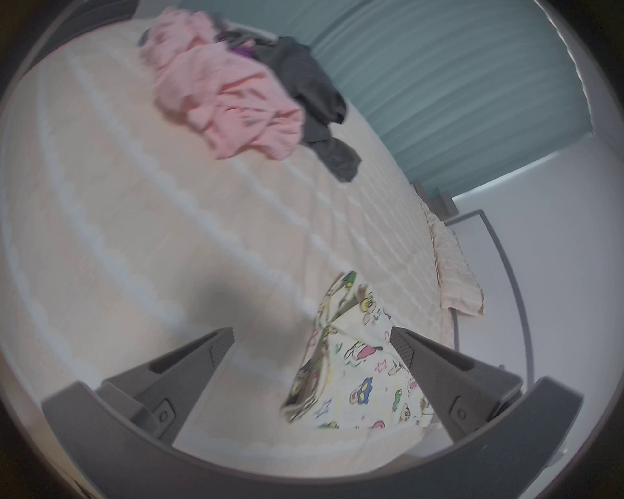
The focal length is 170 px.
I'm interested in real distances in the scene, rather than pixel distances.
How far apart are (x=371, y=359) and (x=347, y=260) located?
0.469 ft

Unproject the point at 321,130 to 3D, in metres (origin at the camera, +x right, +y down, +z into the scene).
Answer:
(0.020, -0.232, 0.285)

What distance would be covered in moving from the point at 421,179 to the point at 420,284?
138.2 centimetres

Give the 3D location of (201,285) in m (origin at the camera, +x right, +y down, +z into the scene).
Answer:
(-0.086, 0.028, 0.116)

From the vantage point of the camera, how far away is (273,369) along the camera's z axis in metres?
0.129

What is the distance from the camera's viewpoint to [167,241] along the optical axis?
0.107m

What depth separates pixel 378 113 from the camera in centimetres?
101.0

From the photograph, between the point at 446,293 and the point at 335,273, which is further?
the point at 446,293

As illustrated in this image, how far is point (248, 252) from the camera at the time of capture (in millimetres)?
152

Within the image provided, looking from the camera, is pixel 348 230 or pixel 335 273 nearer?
pixel 335 273

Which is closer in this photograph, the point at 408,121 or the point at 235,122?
the point at 235,122

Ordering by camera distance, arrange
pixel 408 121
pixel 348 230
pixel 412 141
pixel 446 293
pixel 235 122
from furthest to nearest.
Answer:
pixel 412 141 > pixel 408 121 > pixel 446 293 > pixel 348 230 > pixel 235 122

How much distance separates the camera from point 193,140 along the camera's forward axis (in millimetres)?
140

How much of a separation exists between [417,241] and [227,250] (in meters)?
0.673

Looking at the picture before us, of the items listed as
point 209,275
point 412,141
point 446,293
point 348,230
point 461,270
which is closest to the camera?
point 209,275

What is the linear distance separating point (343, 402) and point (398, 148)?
63.85 inches

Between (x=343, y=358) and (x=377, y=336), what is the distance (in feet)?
0.252

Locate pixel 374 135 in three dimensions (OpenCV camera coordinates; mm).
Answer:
(365, -661, 827)

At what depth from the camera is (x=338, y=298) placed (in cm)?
19.9

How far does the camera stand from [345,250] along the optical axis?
248mm

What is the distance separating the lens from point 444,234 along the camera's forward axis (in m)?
0.895

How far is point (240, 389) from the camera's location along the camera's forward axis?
0.105 m

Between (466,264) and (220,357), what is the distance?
1.363 metres
